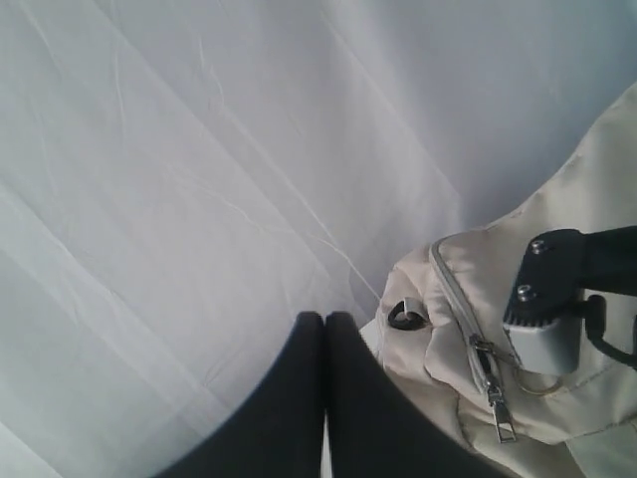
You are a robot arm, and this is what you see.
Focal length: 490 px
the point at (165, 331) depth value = 787 millimeters
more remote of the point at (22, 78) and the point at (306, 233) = the point at (306, 233)
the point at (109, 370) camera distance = 779 millimeters
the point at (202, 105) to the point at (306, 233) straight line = 263 millimeters
